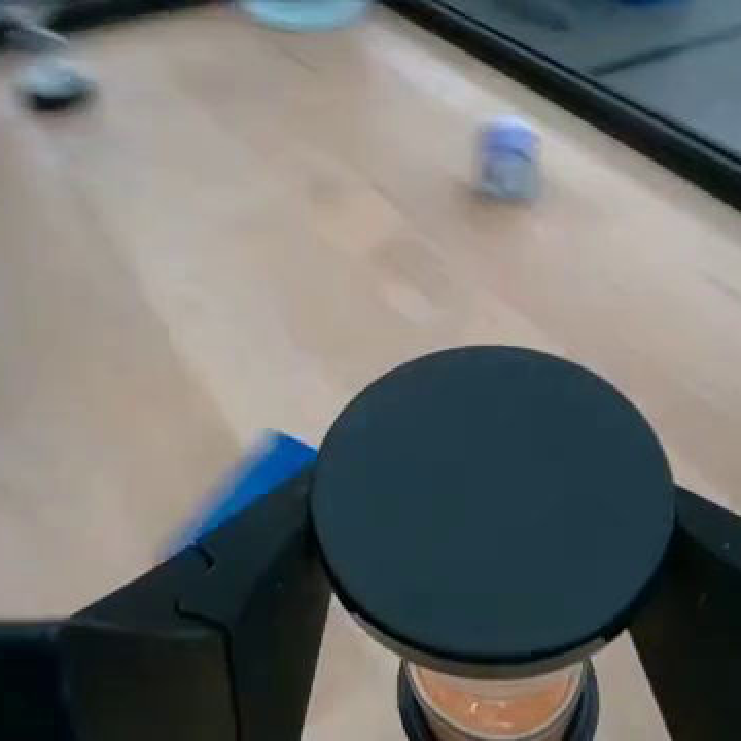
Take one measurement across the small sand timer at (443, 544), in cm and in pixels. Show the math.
Physical span ~ 4.2 cm
Opposite edges: (320, 544), (667, 544)
Apparent span = 667 - 320 = 347 px
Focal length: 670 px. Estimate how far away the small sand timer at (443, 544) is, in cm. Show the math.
Depth = focal length * physical span / apparent span = 670 * 4.2 / 347 = 8.1 cm
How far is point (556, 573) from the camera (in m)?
0.079
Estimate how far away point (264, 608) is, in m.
0.068
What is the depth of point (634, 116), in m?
0.414
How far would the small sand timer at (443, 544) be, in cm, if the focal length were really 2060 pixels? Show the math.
Depth = focal length * physical span / apparent span = 2060 * 4.2 / 347 = 24.9 cm
